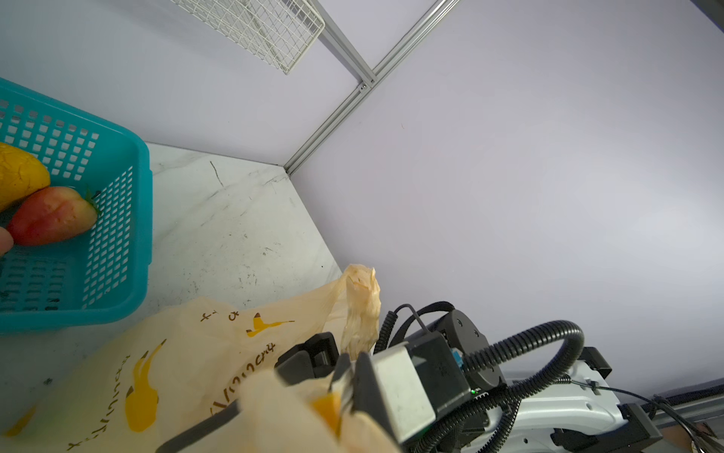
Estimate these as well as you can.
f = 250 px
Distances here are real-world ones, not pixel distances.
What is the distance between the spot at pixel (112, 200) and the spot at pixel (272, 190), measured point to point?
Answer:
roughly 41.7 cm
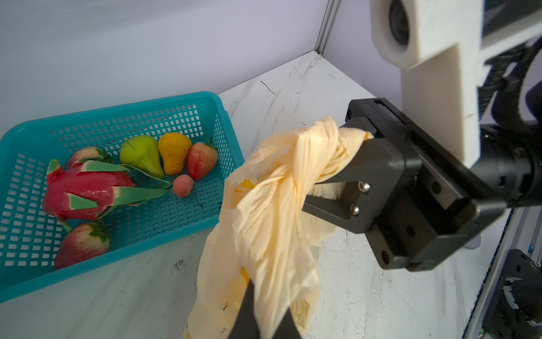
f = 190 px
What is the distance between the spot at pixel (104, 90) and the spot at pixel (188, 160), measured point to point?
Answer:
roughly 20.9 cm
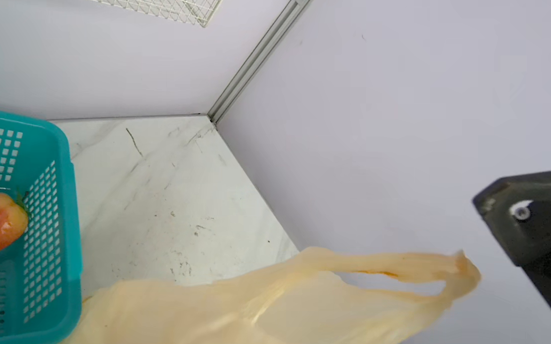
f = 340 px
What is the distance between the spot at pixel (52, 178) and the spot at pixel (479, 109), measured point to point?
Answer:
roughly 71.1 cm
